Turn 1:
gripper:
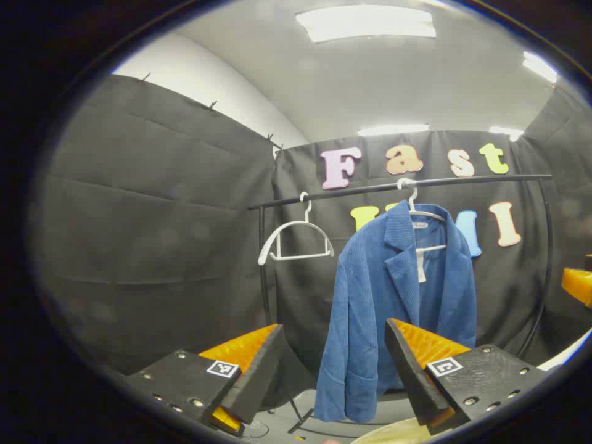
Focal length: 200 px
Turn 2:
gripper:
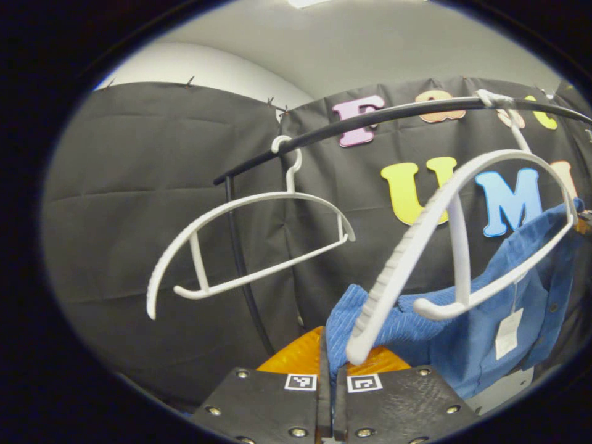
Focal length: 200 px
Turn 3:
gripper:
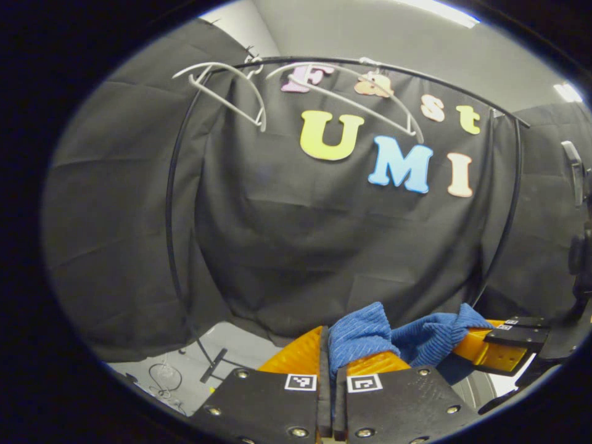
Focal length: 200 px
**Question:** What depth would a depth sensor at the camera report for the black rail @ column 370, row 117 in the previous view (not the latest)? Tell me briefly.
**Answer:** Somewhere near 0.181m.

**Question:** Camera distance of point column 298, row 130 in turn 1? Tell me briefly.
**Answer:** Somewhere near 2.907m.

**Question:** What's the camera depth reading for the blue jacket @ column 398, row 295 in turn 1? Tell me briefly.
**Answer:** About 0.333m from the camera.

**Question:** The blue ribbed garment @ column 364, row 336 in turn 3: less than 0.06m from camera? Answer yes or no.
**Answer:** No

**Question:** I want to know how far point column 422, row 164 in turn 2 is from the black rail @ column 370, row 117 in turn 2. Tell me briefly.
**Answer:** ~0.629m

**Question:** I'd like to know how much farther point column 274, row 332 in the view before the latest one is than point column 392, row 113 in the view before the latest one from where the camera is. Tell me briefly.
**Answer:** Just about 0.614m.

